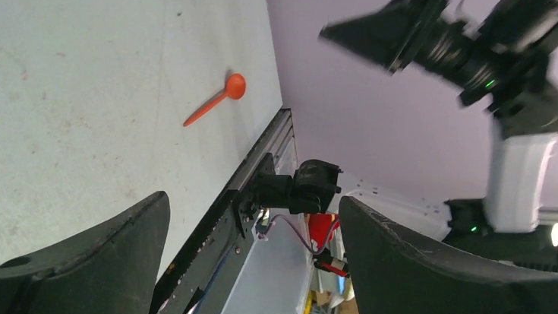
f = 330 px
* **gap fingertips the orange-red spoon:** 0.400 m
